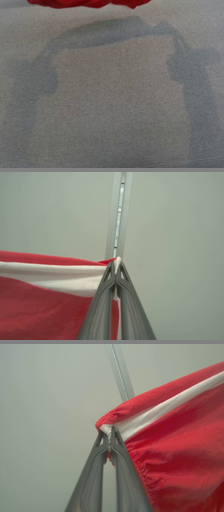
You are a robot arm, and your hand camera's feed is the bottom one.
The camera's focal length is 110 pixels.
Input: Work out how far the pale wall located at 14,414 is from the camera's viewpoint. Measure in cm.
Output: 39.4 cm
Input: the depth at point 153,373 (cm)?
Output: 56.1 cm
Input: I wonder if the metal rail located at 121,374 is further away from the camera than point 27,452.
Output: yes
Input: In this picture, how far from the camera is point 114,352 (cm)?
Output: 50.6 cm
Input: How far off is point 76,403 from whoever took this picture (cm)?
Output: 47.3 cm
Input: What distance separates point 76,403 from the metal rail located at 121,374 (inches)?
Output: 9.7 in
